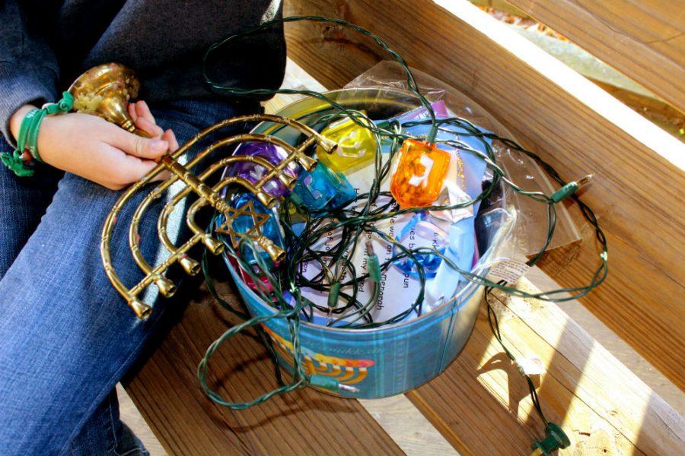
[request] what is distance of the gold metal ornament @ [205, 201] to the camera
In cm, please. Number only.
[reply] 65.3
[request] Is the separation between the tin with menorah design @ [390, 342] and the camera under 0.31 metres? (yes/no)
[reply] No.
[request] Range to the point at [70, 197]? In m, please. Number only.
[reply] 0.705
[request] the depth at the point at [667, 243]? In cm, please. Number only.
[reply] 64.0
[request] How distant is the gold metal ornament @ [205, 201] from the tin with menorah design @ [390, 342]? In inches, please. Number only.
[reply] 6.6
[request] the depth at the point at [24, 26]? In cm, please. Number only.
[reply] 71.3
